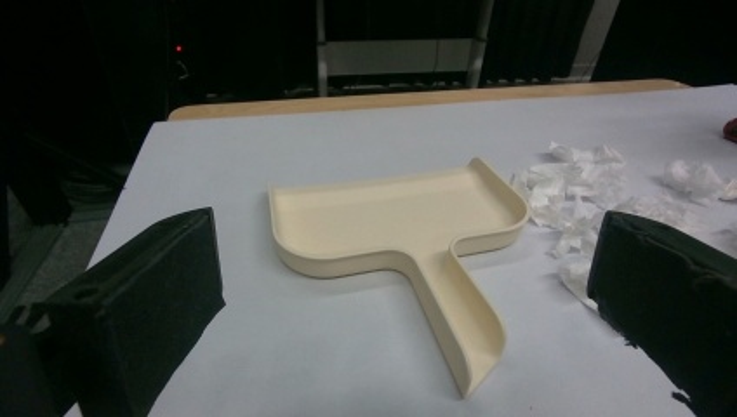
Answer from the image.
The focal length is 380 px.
Find the cream dustpan and give the pixel.
(407,235)
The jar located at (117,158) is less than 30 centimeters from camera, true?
There isn't a jar in this view.
